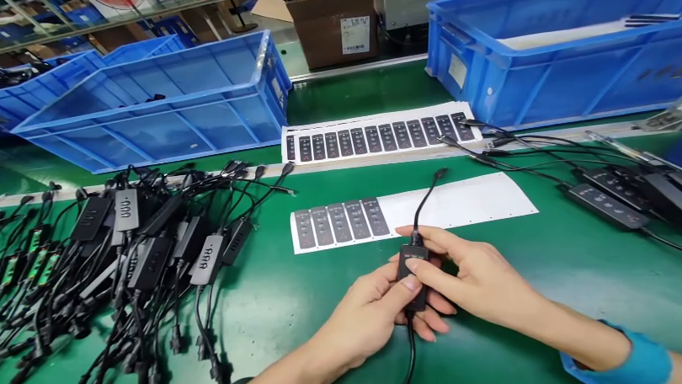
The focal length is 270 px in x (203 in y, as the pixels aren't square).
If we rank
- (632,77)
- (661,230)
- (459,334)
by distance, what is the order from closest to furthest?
(459,334) → (661,230) → (632,77)

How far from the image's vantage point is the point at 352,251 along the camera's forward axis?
13.65 inches

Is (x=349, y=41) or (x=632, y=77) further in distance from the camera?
(x=349, y=41)

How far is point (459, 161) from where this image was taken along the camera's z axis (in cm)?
40.4

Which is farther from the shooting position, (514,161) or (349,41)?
(349,41)

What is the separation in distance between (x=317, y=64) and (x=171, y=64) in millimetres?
380

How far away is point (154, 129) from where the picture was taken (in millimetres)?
478

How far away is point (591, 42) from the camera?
1.020ft

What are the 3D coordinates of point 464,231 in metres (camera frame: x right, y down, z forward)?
(0.151, 0.064, 0.343)

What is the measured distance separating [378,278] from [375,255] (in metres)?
0.077

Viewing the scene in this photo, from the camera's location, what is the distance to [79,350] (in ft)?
1.060

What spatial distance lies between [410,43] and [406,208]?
0.691 meters

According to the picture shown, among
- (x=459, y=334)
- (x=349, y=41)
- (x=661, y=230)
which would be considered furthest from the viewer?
(x=349, y=41)

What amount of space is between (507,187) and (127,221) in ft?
1.645

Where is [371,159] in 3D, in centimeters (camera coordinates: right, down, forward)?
(5.0, -7.2, 44.2)

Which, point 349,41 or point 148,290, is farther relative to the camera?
point 349,41

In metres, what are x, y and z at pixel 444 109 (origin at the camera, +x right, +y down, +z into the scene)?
(0.180, -0.194, 0.466)

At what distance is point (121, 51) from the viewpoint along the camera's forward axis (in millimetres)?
1246

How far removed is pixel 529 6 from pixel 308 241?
2.365 ft

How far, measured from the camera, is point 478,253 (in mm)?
229

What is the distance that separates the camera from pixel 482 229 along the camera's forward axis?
340 mm

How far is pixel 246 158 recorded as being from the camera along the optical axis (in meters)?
0.589

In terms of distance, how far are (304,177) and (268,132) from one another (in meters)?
0.160
